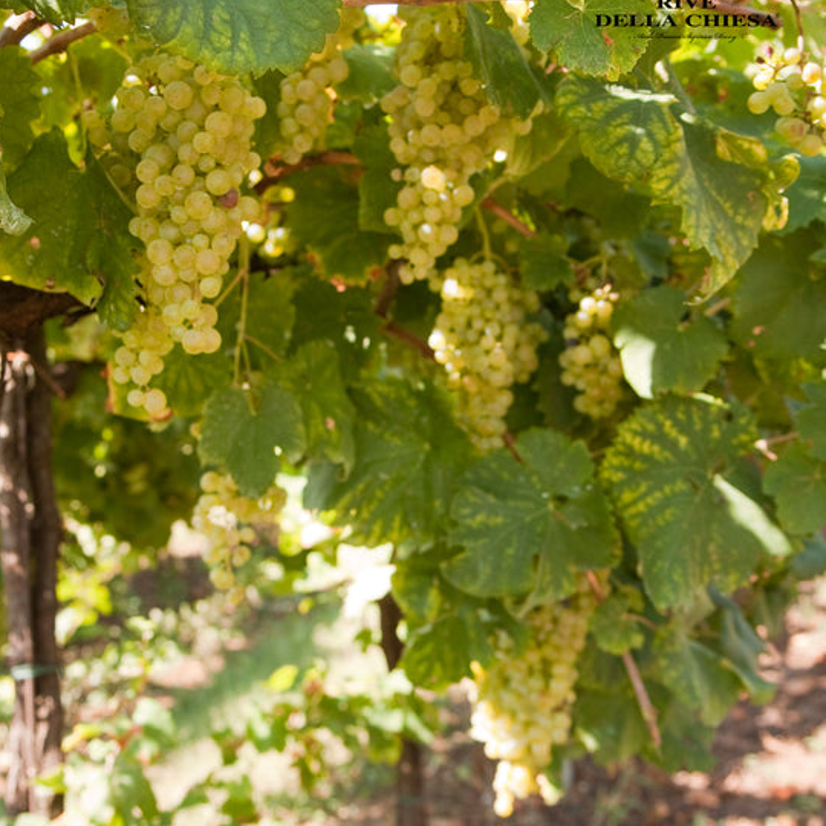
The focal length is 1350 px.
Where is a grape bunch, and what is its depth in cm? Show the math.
Location: (179, 204)
Edges: (161, 415), (185, 60)
Apparent span = sqrt((185 - 161)^2 + (415 - 60)^2) = 356 px
True span ≈ 22.4 cm
Distance = focal length * true span / apparent span = 1350 * 22.4 / 356 = 84.9 cm
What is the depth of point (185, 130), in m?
0.846
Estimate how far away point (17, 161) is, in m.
0.925
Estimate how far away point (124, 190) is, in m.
0.916
